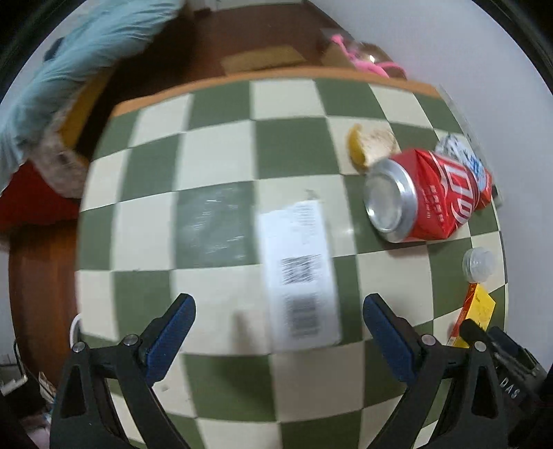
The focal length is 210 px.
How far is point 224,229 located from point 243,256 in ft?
0.088

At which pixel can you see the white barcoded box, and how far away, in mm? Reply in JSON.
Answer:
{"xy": [299, 273], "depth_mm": 126}

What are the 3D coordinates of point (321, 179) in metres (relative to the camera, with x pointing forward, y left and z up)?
(0.176, -0.037, 0.048)

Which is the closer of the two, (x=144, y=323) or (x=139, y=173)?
(x=144, y=323)

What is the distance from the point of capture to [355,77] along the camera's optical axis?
0.211 meters

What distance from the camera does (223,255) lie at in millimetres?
162

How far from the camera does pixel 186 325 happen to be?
3.73 inches

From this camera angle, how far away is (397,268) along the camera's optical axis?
0.517ft

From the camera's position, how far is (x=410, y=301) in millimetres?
151

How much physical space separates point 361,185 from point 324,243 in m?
0.080

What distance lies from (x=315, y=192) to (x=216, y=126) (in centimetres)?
12.2

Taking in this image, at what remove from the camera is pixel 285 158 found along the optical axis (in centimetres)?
18.0

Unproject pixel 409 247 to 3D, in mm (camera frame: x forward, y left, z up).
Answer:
(161, -115, -11)

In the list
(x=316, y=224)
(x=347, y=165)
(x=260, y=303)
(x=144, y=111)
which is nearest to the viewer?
(x=316, y=224)

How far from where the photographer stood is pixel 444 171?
12.5 centimetres

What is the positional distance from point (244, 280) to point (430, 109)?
0.325m

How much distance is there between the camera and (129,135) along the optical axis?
0.194m

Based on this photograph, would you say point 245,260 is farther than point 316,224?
Yes
